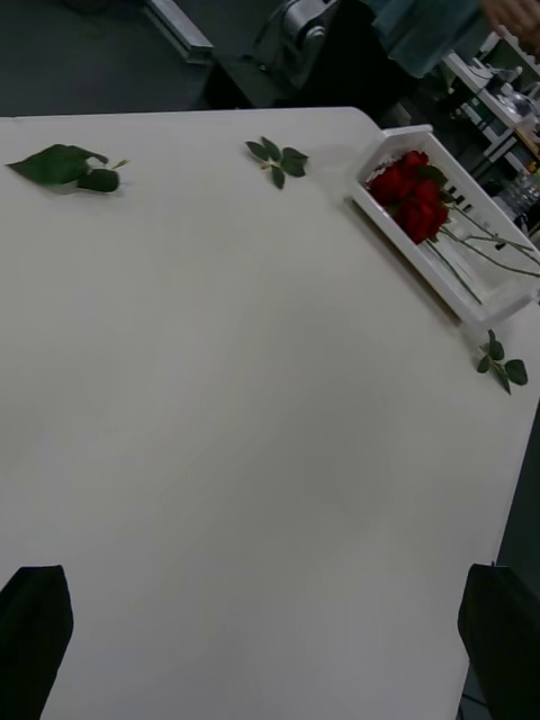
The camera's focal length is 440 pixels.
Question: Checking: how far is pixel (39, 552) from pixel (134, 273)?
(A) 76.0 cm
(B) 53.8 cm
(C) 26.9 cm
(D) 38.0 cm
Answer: (C)

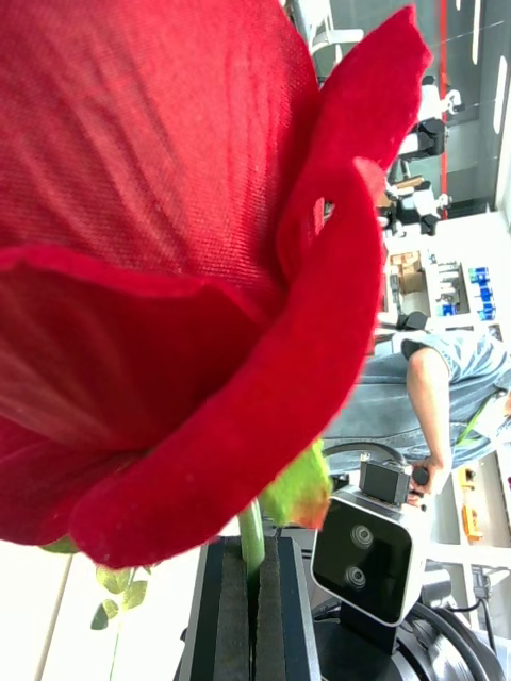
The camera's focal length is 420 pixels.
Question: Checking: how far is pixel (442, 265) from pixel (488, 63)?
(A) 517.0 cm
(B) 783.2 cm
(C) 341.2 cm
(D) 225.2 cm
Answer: (D)

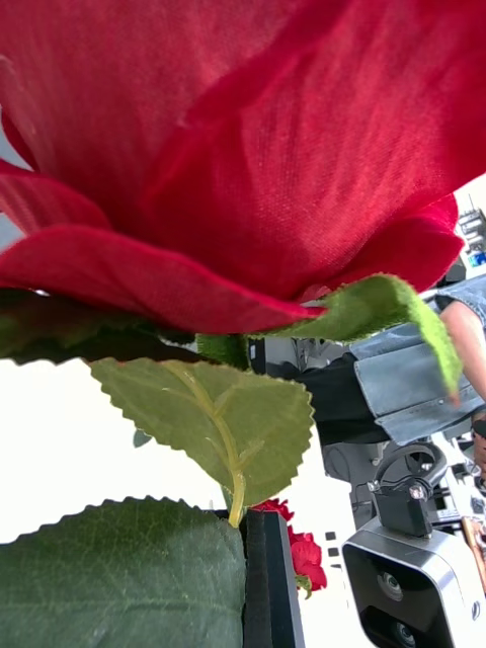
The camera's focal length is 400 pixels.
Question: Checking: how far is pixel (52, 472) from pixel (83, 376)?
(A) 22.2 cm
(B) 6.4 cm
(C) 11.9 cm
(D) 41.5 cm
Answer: (C)

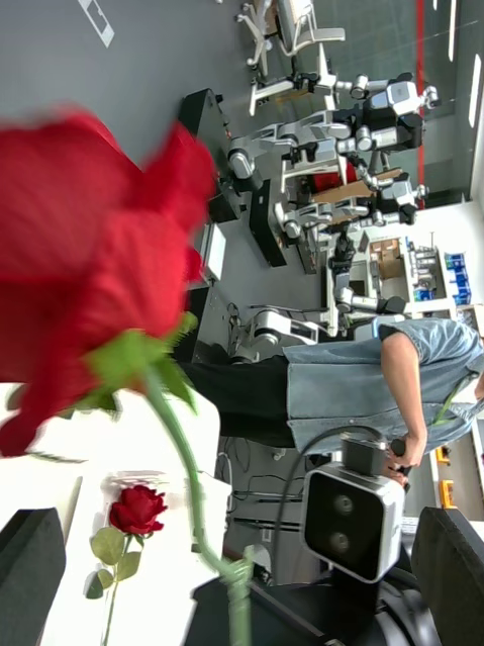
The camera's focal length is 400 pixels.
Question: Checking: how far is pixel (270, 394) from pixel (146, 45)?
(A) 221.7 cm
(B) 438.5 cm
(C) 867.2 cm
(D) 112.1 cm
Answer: (A)

